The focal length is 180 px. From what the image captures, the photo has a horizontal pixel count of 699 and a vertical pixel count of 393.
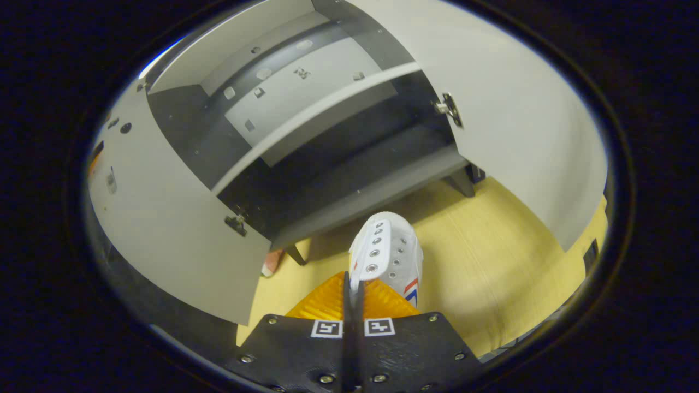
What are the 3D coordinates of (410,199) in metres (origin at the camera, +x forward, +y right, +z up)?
(0.470, 0.167, 0.004)

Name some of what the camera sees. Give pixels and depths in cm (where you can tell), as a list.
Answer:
- white shoe [389, 252]
- open shoe cabinet [306, 136]: 56.1 cm

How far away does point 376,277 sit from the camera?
12.3 centimetres

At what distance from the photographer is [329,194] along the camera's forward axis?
457 mm

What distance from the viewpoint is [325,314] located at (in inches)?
3.16

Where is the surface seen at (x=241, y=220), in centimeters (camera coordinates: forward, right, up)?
(34.9, -25.1, -5.1)

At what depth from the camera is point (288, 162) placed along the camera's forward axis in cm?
61.3

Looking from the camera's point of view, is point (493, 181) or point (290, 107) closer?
point (493, 181)

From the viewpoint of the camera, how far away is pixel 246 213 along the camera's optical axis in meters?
0.399

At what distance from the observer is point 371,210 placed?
1.100 ft

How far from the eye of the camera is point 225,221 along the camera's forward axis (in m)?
0.308

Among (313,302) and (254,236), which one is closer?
(313,302)

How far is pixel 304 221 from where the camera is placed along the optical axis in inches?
16.33

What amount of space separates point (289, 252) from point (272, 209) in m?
0.156

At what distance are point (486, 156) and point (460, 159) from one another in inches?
3.23

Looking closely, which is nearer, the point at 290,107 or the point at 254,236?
the point at 254,236

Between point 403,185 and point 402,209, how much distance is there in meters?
0.153

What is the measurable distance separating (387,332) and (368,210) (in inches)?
11.08
